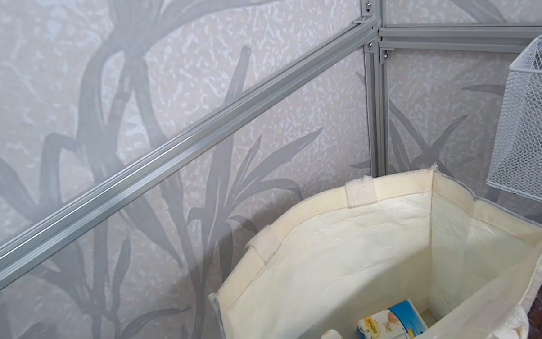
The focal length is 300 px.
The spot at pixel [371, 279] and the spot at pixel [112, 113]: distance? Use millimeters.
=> approx. 435 millimeters
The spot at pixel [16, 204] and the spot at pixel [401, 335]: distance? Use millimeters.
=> approx. 521 millimeters
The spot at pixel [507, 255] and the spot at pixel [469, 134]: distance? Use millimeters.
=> approx. 328 millimeters
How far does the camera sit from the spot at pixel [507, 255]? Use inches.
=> approx. 12.6 inches
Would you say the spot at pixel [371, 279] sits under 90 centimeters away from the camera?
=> yes
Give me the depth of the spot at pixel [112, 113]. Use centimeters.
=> approx. 38.0 centimeters
